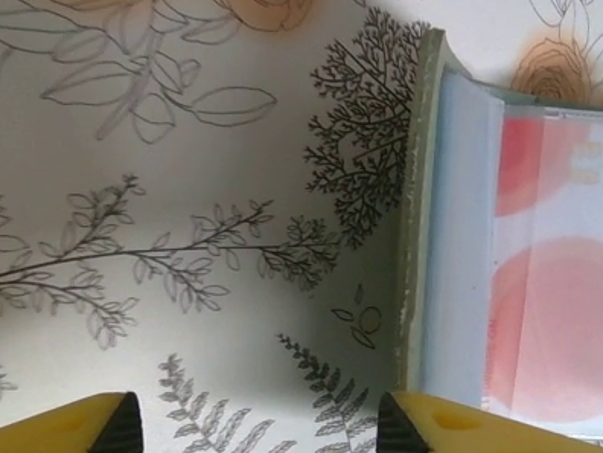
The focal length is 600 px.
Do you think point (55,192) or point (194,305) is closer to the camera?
Point (55,192).

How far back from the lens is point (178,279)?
12.6 cm.

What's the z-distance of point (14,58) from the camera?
10.1 cm.

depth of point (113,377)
12.1 cm.

